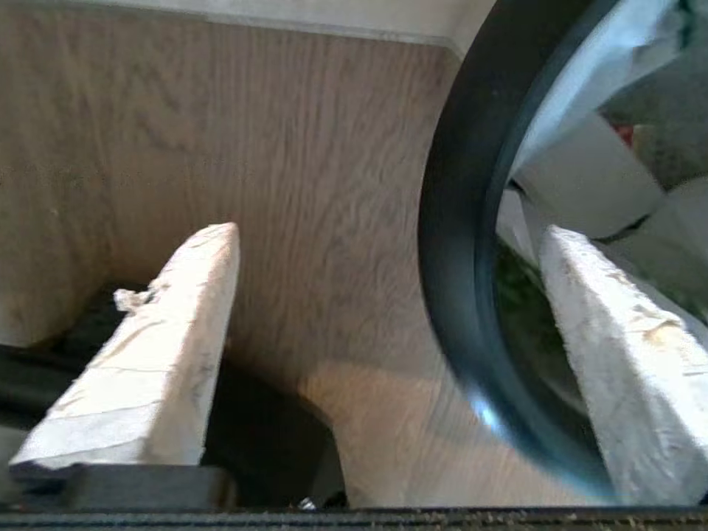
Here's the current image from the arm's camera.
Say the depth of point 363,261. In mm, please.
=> 541 mm
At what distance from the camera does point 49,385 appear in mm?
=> 383 mm
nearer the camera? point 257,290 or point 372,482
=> Point 257,290
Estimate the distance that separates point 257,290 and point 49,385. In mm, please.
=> 252 mm
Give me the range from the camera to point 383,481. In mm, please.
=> 682 mm
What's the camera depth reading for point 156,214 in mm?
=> 575 mm
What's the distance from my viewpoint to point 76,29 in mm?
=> 500 mm
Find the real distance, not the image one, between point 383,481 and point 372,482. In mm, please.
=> 19 mm
